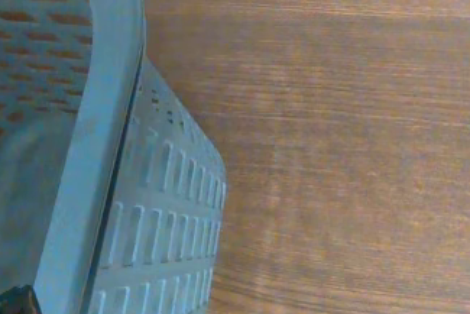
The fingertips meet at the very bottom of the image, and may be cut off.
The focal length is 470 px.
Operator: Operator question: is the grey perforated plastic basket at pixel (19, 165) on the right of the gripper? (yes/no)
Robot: no
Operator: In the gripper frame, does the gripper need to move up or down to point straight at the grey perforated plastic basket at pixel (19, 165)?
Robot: down
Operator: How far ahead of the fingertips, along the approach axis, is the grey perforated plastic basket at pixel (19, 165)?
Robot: about 31.2 cm
